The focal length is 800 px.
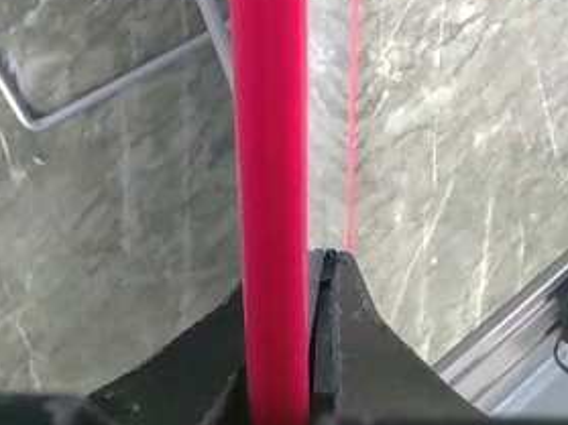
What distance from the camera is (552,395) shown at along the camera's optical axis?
60.3 centimetres

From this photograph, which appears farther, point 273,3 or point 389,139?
point 389,139

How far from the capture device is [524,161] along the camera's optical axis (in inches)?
19.41

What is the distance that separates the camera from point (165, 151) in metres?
0.355

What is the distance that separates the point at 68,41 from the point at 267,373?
26.4 cm

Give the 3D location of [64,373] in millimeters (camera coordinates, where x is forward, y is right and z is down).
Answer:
(367, -98, 72)

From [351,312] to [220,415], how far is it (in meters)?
0.036

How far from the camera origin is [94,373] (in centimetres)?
37.6

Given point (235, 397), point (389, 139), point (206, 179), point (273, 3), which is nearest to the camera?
point (273, 3)

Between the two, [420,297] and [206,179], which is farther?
[420,297]

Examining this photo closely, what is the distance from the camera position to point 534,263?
536 millimetres

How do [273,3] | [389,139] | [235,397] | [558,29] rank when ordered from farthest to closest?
[558,29] > [389,139] > [235,397] > [273,3]

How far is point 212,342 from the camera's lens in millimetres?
98

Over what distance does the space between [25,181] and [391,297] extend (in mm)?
229

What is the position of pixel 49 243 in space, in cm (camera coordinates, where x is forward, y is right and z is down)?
(34.1, -9.7, 1.2)

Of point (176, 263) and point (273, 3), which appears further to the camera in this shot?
point (176, 263)

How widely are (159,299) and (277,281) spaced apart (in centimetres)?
31.9

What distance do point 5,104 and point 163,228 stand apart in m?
0.092

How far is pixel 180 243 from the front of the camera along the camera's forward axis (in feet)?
1.232

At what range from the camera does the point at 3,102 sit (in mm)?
310

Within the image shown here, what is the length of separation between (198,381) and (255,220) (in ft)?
0.086

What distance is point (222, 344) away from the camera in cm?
9.7

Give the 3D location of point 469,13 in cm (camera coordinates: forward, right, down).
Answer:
(42.4, 10.1, -10.9)
